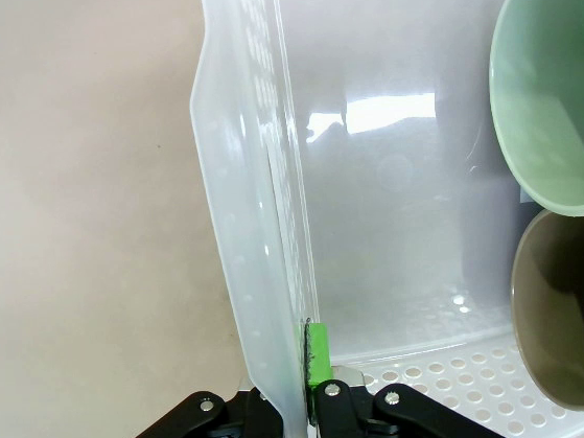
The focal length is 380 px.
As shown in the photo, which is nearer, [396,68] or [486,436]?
[486,436]

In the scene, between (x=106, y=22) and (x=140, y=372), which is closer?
(x=106, y=22)

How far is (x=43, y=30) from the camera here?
5.34 inches

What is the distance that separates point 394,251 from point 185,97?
0.125 metres

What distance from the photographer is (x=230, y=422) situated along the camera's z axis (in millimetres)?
90

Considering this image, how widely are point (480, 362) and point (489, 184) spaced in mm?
98

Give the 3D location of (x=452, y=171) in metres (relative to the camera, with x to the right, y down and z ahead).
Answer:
(0.081, -0.024, 0.179)

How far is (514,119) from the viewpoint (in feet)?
0.524

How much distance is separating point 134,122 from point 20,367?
0.626 feet

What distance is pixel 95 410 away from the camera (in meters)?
0.206

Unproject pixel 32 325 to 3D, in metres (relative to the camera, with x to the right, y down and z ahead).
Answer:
(-0.157, 0.063, 0.186)

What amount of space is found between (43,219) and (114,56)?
0.089 m

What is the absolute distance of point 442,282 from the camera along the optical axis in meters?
0.195

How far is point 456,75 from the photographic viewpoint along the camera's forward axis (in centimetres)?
16.4

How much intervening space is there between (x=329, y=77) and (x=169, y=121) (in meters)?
0.073

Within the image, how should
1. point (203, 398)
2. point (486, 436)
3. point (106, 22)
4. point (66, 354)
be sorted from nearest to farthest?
1. point (486, 436)
2. point (203, 398)
3. point (106, 22)
4. point (66, 354)

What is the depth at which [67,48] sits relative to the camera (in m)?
0.139

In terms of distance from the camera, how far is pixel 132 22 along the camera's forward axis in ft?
0.449

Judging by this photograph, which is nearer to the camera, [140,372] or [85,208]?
[85,208]

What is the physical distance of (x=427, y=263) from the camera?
19.2 cm

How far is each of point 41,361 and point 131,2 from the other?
21.5cm

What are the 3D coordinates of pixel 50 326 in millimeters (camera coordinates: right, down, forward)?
(-142, 62, 185)

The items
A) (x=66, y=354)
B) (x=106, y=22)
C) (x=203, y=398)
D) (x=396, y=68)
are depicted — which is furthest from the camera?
(x=66, y=354)
